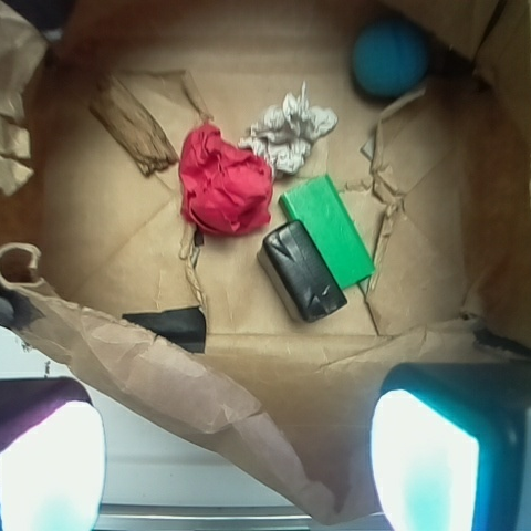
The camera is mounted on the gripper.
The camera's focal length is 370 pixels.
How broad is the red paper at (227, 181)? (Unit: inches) 1.8 inches
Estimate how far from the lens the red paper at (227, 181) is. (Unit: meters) 0.157 meters
